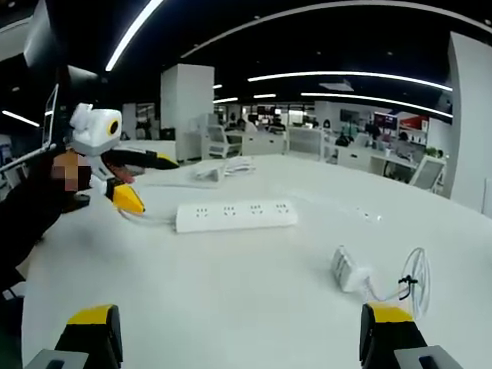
what length is the wide white power strip
I need it in mm. 202
